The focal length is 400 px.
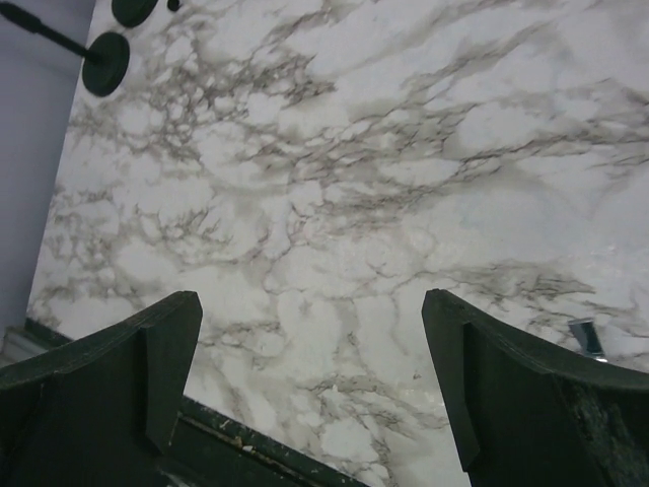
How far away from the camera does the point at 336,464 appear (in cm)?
37.3

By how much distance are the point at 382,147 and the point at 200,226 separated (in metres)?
0.253

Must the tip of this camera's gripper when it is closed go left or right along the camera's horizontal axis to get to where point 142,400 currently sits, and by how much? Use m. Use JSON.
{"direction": "left", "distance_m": 0.041}

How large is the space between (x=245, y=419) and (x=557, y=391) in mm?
422

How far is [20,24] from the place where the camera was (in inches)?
21.72

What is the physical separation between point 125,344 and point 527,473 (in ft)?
0.296

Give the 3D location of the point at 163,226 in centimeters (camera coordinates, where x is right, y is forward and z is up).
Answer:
(-22.1, 53.8, 2.6)

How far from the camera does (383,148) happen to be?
39.2 centimetres

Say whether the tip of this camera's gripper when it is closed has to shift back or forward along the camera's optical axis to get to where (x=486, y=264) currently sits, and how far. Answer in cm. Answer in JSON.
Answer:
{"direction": "forward", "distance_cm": 18.3}

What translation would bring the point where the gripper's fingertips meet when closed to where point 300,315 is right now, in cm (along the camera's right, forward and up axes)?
(-2.1, 26.5, -5.2)

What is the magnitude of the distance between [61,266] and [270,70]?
0.478 m

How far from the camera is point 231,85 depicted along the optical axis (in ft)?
1.672

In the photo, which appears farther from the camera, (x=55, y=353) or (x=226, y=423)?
(x=226, y=423)

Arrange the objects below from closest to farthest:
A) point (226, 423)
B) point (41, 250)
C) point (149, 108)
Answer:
point (226, 423) → point (149, 108) → point (41, 250)

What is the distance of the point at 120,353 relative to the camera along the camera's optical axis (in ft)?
0.298

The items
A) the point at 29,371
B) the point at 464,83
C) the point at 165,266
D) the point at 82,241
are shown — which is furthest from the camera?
the point at 82,241

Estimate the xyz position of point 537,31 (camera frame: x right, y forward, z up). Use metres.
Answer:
(0.179, 0.335, 0.182)

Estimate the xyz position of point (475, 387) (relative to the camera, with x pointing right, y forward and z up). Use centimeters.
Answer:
(3.7, 9.9, -3.5)

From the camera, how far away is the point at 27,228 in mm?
704

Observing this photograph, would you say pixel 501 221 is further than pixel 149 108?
No

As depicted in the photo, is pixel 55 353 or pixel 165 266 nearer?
pixel 55 353

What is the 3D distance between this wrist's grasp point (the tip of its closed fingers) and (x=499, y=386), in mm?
78

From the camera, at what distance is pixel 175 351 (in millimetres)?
124

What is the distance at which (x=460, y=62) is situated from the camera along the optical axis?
36.5 centimetres

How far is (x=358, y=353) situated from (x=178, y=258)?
0.902 ft

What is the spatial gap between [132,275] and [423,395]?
16.77 inches

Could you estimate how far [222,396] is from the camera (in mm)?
450
